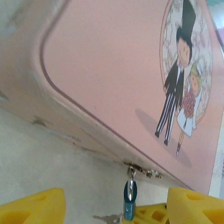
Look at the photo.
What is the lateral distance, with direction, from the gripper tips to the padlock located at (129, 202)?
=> Just about 12 mm to the right.
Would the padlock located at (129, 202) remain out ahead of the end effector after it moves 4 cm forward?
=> Yes.
